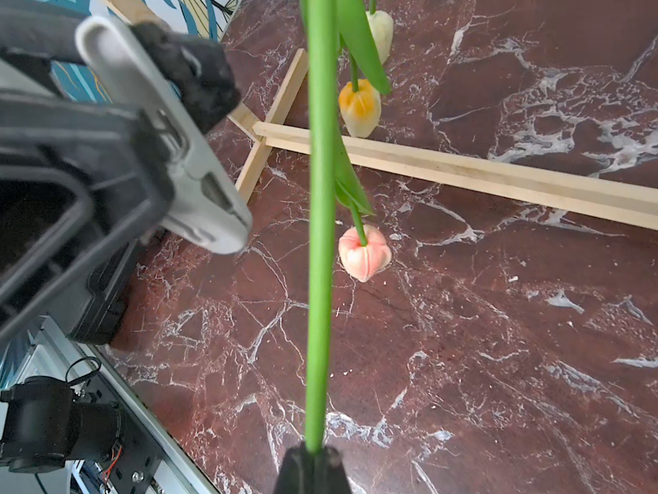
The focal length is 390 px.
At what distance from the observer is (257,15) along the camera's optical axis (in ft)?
2.28

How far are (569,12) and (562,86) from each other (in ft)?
0.27

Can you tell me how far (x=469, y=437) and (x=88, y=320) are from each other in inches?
20.40

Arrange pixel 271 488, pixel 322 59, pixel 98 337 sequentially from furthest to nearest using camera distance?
pixel 98 337 > pixel 271 488 > pixel 322 59

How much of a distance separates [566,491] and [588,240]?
179 millimetres

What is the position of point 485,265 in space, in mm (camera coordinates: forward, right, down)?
(364, 142, 16)

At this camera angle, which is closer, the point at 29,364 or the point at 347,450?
the point at 347,450

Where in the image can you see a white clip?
(172,145)

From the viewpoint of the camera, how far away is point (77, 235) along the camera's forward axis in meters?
0.08

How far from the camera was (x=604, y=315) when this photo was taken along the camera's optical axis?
31.1 centimetres

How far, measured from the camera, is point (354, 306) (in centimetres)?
41.3

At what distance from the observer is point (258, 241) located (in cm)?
50.9

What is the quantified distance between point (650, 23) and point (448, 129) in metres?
0.19

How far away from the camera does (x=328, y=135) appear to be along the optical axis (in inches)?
2.78

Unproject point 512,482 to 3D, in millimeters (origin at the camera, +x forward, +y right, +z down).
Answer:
(302, 138, 166)

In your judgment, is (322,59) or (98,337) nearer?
(322,59)

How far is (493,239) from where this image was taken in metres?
0.37

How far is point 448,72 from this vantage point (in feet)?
1.49
